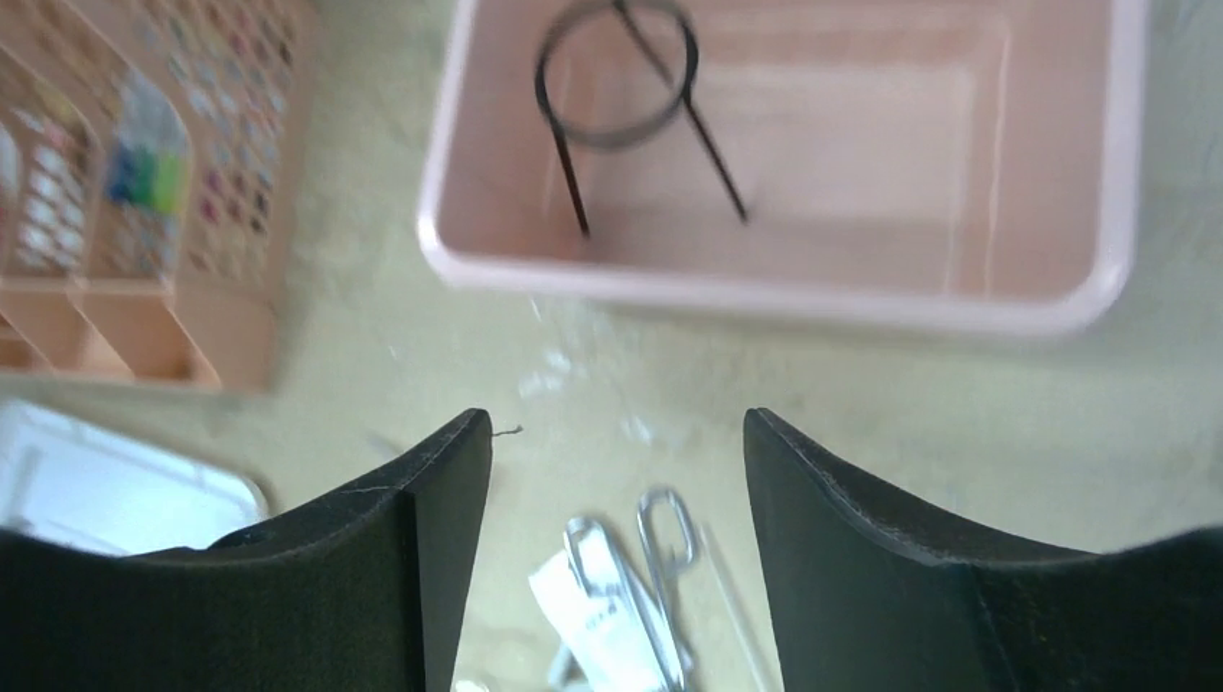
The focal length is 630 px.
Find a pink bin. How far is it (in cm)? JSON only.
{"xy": [779, 296], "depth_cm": 24.7}
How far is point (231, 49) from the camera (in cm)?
43.7
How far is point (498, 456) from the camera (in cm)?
42.3
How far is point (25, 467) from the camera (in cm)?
52.0
